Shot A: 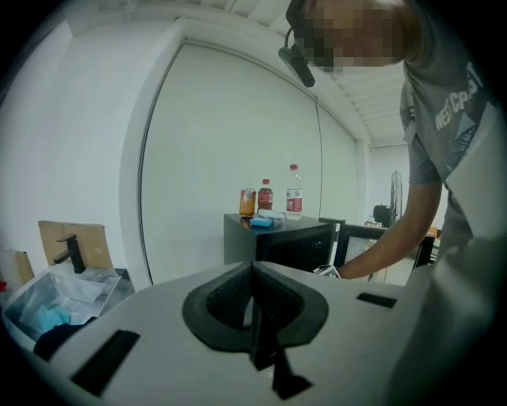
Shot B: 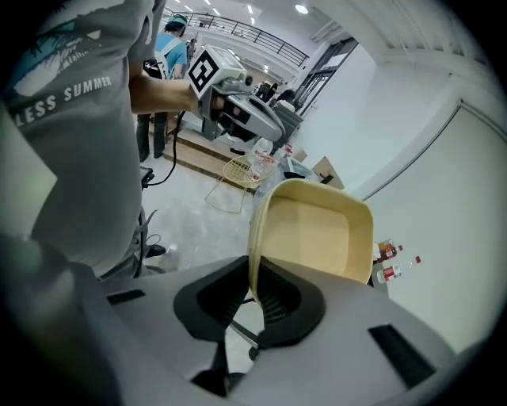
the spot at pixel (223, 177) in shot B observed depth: 162.5 cm
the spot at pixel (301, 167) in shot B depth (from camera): 130.5 cm
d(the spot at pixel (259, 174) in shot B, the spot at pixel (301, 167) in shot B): 53.5 cm
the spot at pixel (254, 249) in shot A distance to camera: 28.1 cm
